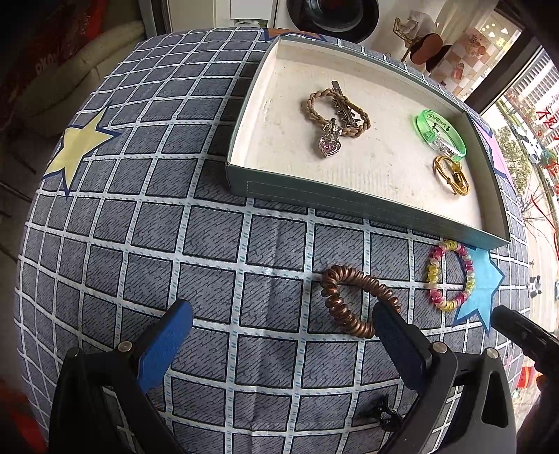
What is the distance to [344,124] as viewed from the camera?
0.170 m

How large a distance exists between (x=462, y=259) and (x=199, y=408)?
0.254 meters

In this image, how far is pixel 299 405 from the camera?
11.0 centimetres

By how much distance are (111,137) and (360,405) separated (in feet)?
1.045

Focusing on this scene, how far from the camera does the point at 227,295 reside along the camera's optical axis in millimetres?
126

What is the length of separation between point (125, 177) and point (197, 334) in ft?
0.443

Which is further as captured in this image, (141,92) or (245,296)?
(141,92)

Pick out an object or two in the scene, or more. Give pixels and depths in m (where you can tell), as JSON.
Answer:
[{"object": "yellow star", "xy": [77, 147]}, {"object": "heart charm", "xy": [329, 146], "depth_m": 0.155}, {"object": "pink-yellow bead bracelet", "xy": [450, 275]}, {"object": "gold cord bracelet", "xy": [452, 174]}, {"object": "small black clip", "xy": [384, 413]}, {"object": "copper coil hair tie", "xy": [353, 304]}]

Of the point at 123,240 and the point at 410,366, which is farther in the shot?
the point at 123,240

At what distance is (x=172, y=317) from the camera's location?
8.5 centimetres

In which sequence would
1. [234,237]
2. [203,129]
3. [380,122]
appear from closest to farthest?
[234,237]
[203,129]
[380,122]

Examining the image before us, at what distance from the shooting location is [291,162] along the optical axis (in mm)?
153

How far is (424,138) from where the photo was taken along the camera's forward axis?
185 mm

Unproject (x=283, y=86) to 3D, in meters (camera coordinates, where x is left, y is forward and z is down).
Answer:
(-0.001, 0.179, -0.154)

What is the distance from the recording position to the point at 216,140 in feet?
0.505

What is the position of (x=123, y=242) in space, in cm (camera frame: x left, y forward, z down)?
(11.3, 12.4, 0.3)

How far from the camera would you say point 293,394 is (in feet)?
0.367

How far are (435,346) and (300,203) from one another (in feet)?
0.374
